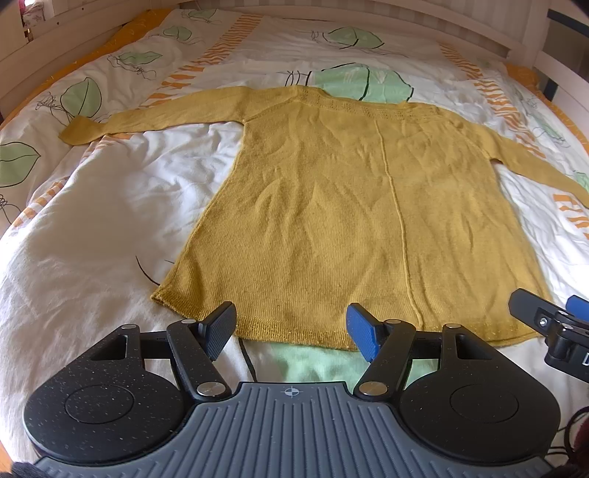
What is the distance between the camera and the mustard yellow knitted sweater @ 331,205? (in centimeters) Reply in plain English. It may not be in the frame, in which case answer "can't see it". I'd estimate 28.9 cm.
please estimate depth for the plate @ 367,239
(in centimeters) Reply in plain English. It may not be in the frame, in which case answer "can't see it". can't see it
How far into the scene is the spot at 500,225, counting from the camera? (in centimeters) Reply in plain English. It's roughly 26.7 cm from the lens.
What's the depth to the spot at 524,284? (in centimeters) Reply in plain English. 21.3 cm from the camera.
